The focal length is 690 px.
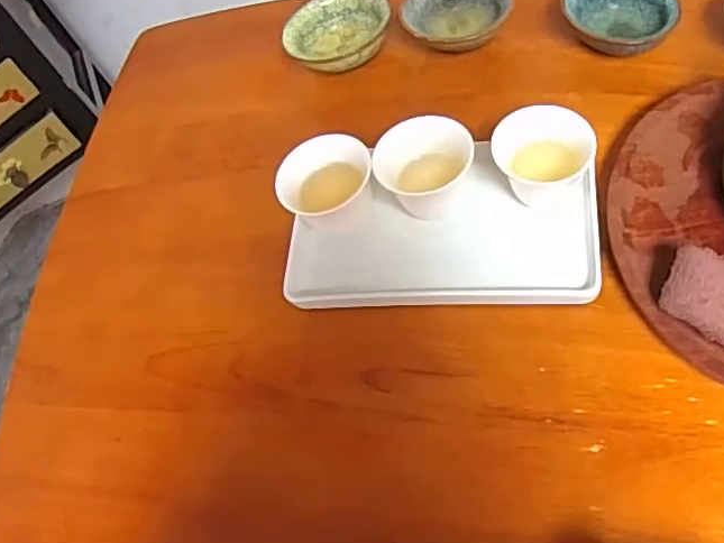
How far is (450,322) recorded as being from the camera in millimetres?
436

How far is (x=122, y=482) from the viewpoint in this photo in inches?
17.60

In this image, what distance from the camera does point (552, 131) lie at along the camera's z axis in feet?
1.356

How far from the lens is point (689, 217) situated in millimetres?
407

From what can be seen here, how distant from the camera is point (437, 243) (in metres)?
0.444

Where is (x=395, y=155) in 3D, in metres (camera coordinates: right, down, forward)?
(0.020, -0.075, 0.442)

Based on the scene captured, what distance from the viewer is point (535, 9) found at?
0.543m

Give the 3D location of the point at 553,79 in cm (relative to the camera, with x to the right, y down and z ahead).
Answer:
(14.2, -15.4, 51.1)

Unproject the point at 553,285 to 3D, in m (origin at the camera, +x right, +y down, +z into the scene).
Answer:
(0.118, 0.007, 0.419)

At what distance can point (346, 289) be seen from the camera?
0.456 metres

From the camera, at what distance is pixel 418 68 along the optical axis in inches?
22.01

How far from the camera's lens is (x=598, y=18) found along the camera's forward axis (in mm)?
511
